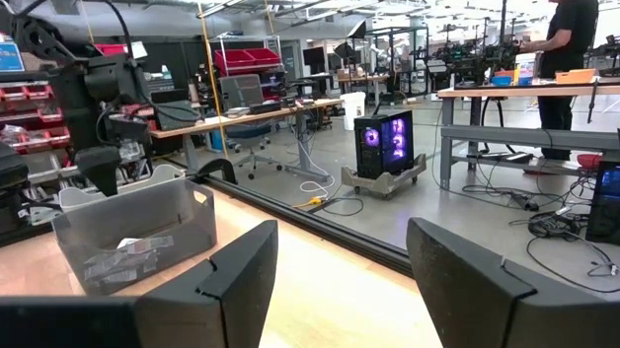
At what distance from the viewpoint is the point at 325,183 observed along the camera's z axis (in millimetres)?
2848

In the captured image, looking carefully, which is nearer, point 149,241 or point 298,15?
point 149,241

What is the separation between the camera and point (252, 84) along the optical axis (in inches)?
119.49

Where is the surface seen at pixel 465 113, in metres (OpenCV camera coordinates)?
(1.497, -0.580, 3.070)

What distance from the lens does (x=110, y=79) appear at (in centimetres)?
45.6

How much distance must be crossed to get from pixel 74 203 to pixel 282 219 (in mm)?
379

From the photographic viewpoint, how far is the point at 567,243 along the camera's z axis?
163.9 centimetres

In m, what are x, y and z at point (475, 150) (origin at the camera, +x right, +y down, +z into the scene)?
(1.385, -0.198, 2.669)

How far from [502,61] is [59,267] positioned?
2.332 metres

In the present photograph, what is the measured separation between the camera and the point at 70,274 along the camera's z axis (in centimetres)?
47.4

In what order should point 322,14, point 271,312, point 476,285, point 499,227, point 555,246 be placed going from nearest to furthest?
point 476,285, point 271,312, point 555,246, point 499,227, point 322,14

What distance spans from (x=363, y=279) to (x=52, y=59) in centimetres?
52.4

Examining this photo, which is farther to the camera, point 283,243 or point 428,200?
point 428,200

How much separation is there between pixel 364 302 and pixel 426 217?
186.0 cm

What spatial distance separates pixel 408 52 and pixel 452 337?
5004 millimetres

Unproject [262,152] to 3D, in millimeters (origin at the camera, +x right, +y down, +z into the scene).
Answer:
(-609, -276, 4076)

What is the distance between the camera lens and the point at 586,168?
79.86 inches

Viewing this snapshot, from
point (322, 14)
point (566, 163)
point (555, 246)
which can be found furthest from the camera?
point (322, 14)

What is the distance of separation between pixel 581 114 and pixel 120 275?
3826 mm

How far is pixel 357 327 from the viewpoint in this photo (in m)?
0.312

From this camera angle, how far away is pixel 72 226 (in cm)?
48.0

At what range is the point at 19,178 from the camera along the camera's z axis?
0.581 m
